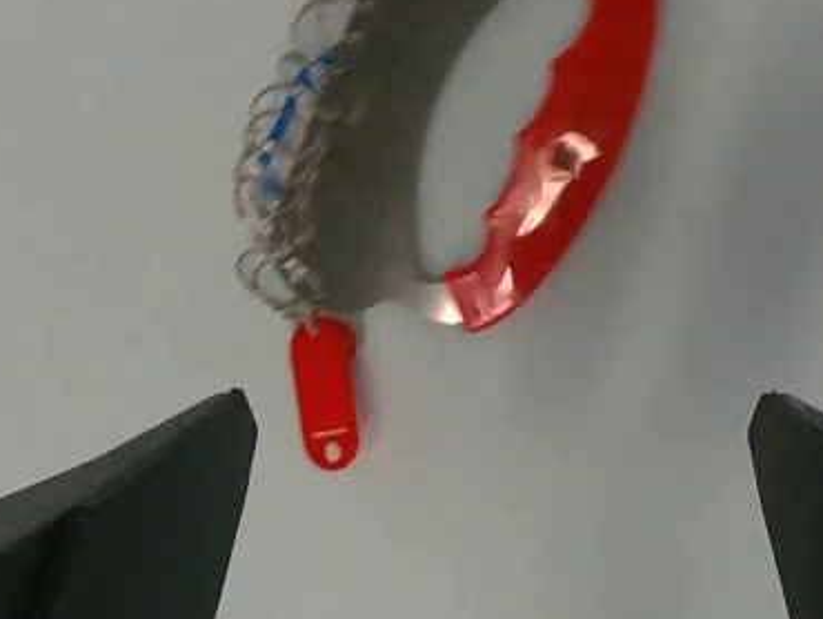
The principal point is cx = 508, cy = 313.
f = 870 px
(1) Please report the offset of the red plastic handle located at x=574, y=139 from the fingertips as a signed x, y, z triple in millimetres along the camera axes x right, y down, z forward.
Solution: (20, -66, 99)
